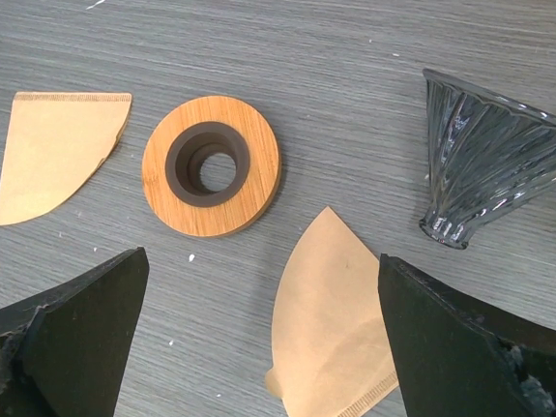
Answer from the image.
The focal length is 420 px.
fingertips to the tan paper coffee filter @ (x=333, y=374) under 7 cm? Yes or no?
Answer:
No.
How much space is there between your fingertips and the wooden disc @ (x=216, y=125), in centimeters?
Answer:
Approximately 16.5 cm.
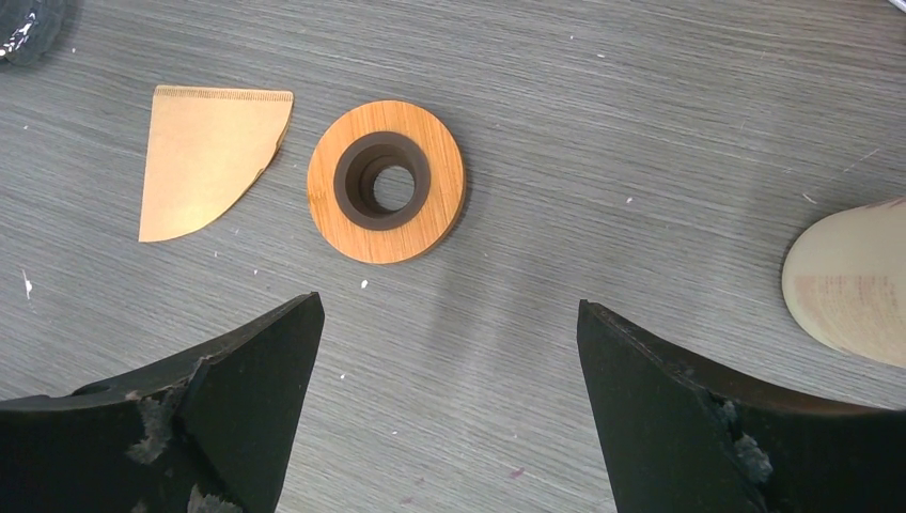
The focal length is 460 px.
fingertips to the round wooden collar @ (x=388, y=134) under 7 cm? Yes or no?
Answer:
No.
